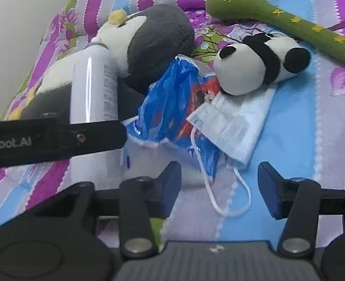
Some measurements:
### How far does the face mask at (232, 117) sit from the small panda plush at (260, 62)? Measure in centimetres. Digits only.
6.9

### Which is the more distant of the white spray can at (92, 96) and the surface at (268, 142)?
white spray can at (92, 96)

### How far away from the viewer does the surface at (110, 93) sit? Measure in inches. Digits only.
12.2

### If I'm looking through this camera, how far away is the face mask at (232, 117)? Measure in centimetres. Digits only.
27.1

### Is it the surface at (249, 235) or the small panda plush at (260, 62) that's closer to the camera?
surface at (249, 235)

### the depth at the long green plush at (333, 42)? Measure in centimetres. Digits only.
25.1

